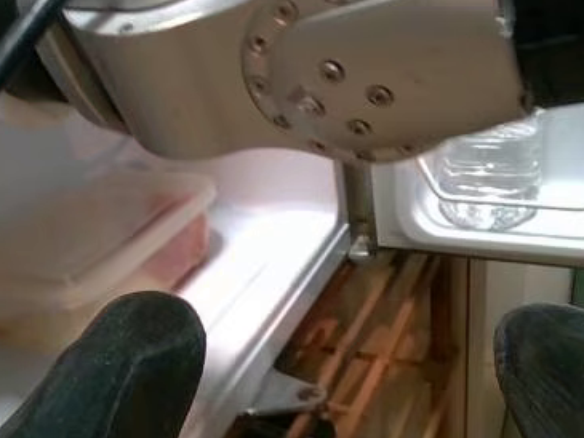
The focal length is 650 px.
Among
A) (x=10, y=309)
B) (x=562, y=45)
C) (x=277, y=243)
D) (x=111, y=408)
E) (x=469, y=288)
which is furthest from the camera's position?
(x=469, y=288)

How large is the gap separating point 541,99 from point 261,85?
6.4 centimetres

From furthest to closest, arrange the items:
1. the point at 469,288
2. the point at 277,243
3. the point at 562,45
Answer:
1. the point at 469,288
2. the point at 277,243
3. the point at 562,45

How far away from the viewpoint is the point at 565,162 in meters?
0.425

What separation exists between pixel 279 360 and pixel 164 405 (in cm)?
36.9

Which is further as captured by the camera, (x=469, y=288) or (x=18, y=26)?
(x=469, y=288)

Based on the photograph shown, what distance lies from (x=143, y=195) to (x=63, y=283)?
12.4 cm

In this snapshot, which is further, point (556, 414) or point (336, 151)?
point (336, 151)

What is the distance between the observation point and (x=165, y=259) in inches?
17.21

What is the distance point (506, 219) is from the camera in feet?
1.377

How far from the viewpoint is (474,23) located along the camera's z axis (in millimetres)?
127

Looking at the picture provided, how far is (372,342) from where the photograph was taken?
0.465 metres

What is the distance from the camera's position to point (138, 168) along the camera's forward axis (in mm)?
551

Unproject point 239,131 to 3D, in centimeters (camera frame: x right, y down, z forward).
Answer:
(-1.4, -2.3, 17.3)

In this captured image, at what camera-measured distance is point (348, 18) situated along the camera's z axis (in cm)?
13.5

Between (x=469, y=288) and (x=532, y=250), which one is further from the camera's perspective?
(x=469, y=288)

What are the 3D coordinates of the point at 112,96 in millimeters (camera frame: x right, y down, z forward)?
(-47, -32, 172)

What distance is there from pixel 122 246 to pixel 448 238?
21.4cm

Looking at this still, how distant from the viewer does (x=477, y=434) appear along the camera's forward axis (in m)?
0.750

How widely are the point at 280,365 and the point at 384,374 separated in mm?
72

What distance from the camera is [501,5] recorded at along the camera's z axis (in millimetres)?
125

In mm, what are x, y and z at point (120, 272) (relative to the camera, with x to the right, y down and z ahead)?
(-104, 33, 394)

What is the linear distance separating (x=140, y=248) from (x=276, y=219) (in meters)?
0.150
